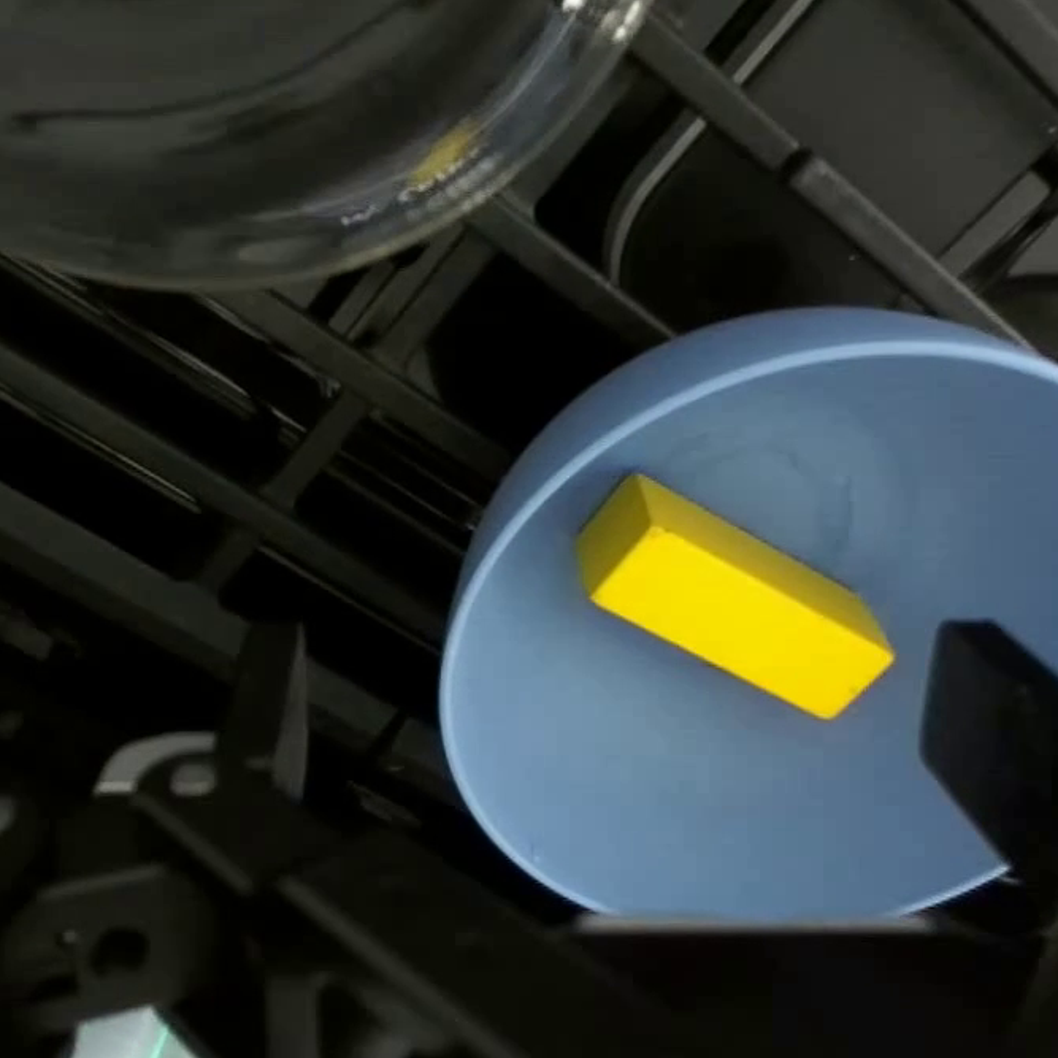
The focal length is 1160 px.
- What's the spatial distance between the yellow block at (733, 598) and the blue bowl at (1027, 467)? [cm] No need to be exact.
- 7 centimeters
